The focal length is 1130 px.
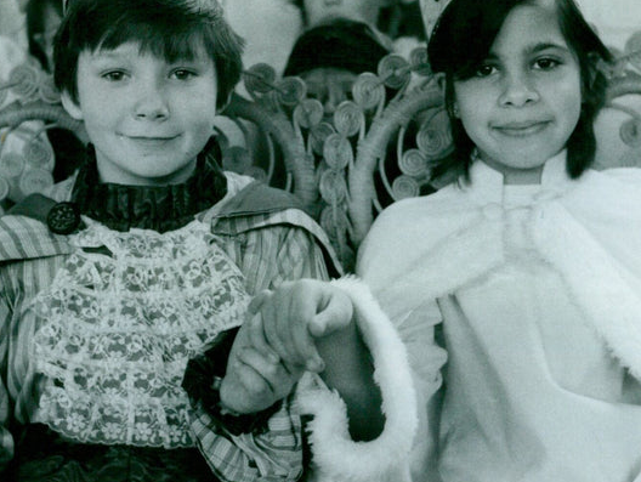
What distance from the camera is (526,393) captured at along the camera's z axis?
4.12ft

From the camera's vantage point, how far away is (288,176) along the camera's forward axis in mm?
1473

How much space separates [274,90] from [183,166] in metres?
0.21

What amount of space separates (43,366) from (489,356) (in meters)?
0.50

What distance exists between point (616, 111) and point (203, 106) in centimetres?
55

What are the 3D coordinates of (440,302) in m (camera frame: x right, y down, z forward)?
(0.14, 0.07, 1.31)

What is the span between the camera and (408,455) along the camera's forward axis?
4.15ft

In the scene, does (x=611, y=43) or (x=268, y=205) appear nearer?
(x=268, y=205)

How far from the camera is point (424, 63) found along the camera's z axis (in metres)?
1.45

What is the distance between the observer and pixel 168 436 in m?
1.25

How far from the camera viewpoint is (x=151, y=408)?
1247 millimetres

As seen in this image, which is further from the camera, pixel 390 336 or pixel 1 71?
pixel 1 71

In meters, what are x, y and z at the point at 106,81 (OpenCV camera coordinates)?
(-0.25, -0.18, 1.29)

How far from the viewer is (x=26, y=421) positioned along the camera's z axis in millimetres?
1285

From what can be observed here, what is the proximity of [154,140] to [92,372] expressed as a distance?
27cm

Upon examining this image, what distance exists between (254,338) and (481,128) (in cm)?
40

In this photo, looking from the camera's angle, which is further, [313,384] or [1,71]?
[1,71]

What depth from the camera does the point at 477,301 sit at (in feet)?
4.27

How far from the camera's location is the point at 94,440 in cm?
125

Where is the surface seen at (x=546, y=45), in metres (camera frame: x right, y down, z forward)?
(0.26, -0.23, 1.30)

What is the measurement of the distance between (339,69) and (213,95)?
0.87 ft
